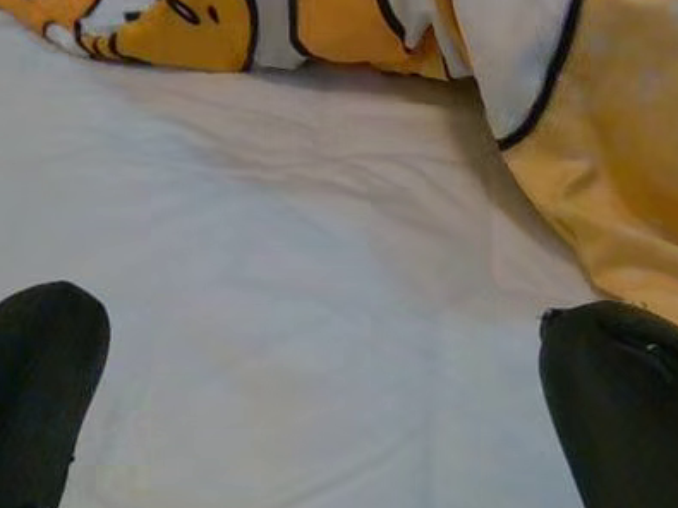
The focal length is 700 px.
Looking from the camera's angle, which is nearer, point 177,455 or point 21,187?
point 177,455

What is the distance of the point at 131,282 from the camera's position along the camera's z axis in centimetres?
32.2

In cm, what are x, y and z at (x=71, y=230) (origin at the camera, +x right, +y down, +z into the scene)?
(-13.7, -1.2, 34.7)

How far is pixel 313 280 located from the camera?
327 mm

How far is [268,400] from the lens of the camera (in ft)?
0.917

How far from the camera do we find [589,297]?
0.329 metres

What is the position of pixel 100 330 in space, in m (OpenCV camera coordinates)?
(-0.034, 0.011, 0.098)

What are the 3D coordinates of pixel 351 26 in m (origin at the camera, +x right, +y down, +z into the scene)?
(0.006, -0.127, 0.398)

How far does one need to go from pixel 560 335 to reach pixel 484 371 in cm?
20.3

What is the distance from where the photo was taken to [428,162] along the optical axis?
1.287 ft

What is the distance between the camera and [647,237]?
0.310 m

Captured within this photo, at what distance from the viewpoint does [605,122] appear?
0.987 feet

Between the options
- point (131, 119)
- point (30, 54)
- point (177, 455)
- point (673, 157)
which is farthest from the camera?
point (30, 54)

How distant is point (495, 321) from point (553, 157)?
7.6cm

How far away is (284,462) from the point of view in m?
0.261

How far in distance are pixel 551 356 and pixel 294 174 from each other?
0.293 m

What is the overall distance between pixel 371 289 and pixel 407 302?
1.8 centimetres

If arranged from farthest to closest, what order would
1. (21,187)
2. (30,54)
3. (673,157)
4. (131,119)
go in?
(30,54) → (131,119) → (21,187) → (673,157)

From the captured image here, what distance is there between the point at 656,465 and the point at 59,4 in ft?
1.715

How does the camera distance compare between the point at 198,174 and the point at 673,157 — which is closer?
the point at 673,157

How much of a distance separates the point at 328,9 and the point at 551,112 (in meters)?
0.154

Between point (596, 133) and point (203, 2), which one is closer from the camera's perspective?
point (596, 133)

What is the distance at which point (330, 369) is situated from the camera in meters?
0.291
